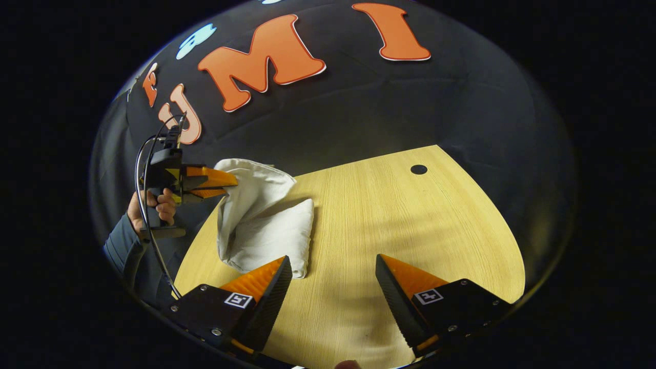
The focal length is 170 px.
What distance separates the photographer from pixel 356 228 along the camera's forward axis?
0.376 metres

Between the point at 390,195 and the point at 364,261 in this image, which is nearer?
the point at 364,261

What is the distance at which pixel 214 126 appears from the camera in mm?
485

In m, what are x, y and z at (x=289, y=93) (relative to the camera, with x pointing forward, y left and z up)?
(0.408, 0.118, 0.325)

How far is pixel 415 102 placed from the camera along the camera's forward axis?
404 mm

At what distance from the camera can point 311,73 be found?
1.158 feet

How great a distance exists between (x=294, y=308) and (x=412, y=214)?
0.357 metres

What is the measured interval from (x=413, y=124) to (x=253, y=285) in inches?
23.93

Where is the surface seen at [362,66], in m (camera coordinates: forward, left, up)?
(0.331, -0.095, 0.390)

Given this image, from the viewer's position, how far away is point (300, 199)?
1.805 feet

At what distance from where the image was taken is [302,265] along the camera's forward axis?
30.2cm

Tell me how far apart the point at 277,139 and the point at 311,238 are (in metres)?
0.402

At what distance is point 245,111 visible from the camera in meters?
0.448

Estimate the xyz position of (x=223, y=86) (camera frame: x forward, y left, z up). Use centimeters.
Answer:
(35.4, 35.1, 38.3)

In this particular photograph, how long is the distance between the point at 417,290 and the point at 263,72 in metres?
0.590

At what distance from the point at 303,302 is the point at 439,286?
0.988ft

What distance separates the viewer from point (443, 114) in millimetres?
413

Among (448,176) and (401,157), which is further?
(401,157)

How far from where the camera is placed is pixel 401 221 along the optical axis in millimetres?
345

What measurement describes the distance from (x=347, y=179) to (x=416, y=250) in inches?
13.50
